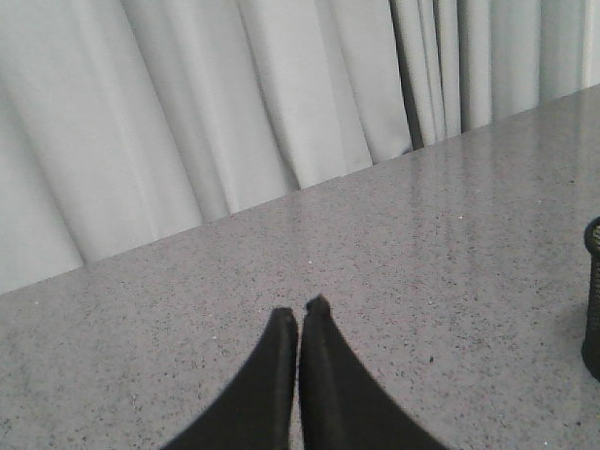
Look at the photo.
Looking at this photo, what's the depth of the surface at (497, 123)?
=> Roughly 81.7 centimeters.
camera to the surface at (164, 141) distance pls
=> Roughly 58.8 centimeters.
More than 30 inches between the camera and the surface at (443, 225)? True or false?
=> False.
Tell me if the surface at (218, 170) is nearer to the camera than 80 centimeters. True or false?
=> True.
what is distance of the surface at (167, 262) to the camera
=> Roughly 57.5 centimeters.
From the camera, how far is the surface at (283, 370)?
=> Roughly 8.5 centimeters.
